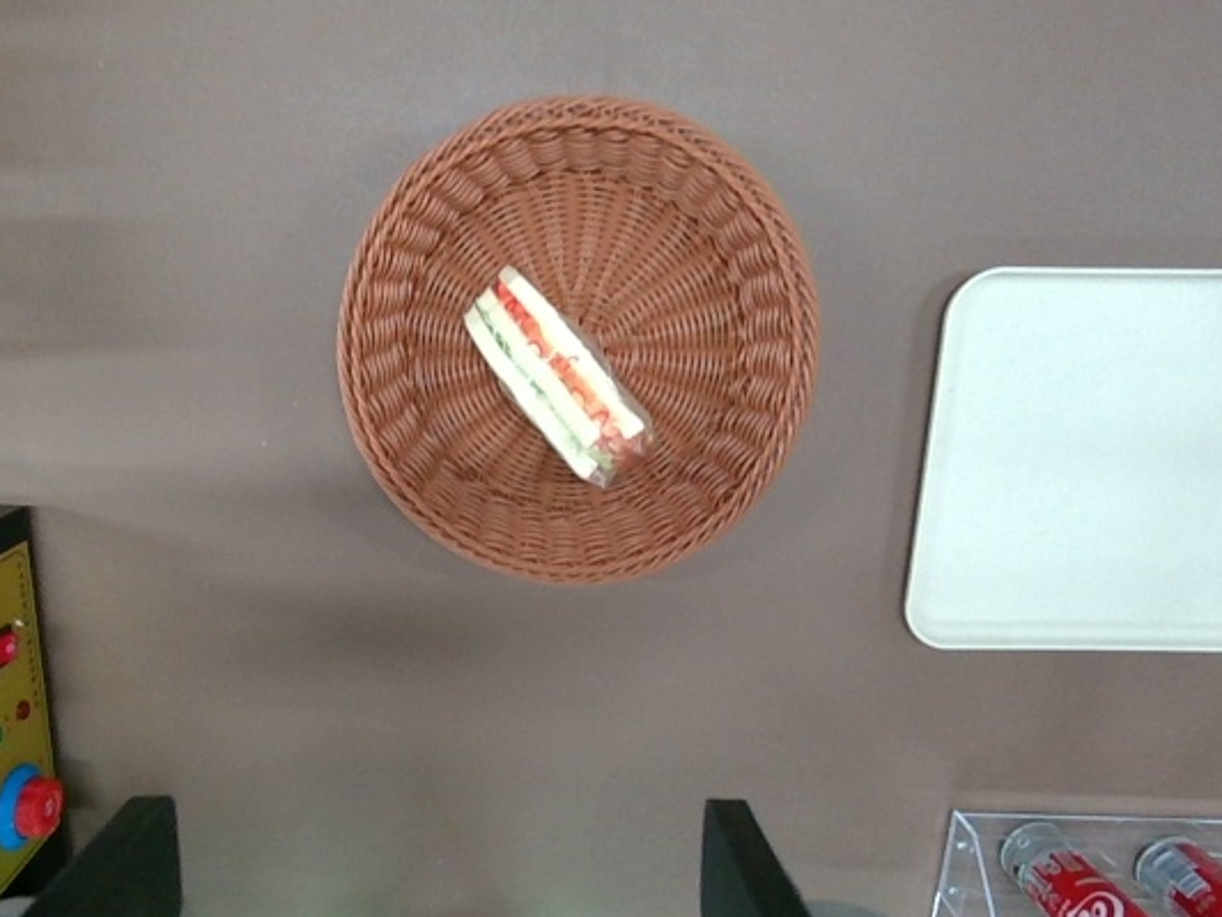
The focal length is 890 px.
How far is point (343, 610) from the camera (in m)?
0.653
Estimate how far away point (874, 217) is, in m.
0.570
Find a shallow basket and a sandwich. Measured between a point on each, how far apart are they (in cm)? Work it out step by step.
Shallow basket: at (428, 226), depth ~ 55.2 cm
Sandwich: at (561, 380), depth ~ 50.8 cm
Offset across the image ~ 13.0 cm
Depth offset = 55.2 - 50.8 = 4.4 cm
Straight-line distance = sqrt(offset across the image**2 + depth offset**2) = sqrt(13.0**2 + 4.4**2) = 13.7 cm
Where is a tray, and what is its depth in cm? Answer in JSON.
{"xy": [1092, 458], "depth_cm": 60.9}
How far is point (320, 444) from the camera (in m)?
0.619
